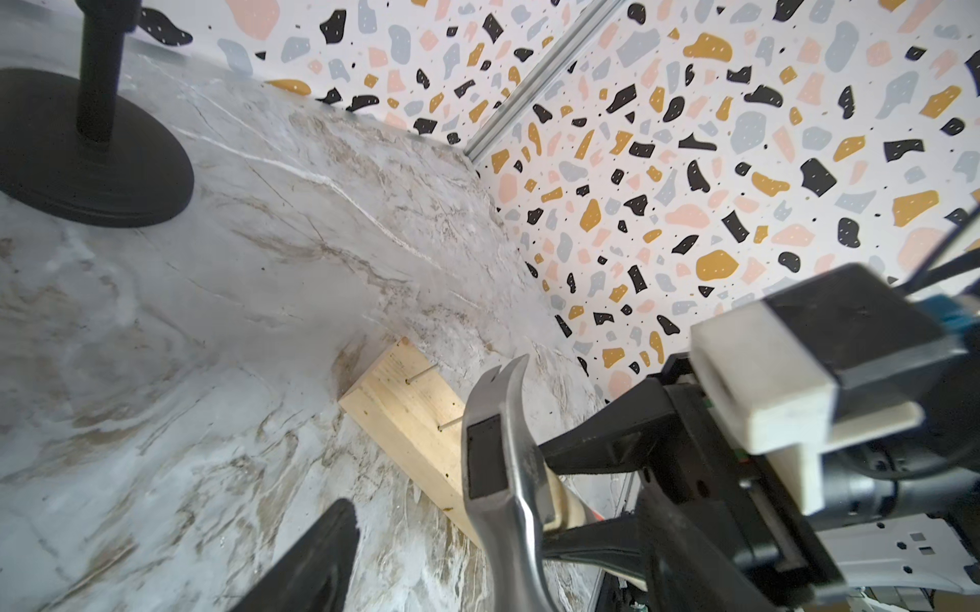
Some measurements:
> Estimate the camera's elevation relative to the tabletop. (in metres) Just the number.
0.289
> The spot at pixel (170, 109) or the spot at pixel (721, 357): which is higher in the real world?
spot at pixel (721, 357)
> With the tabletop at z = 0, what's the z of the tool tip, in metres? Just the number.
0.215
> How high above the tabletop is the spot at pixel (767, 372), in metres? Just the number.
0.287
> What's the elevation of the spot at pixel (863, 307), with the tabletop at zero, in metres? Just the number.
0.311
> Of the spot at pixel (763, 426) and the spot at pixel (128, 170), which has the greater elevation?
spot at pixel (763, 426)
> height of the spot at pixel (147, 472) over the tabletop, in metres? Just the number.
0.000
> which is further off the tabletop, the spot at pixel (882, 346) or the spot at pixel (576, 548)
spot at pixel (882, 346)
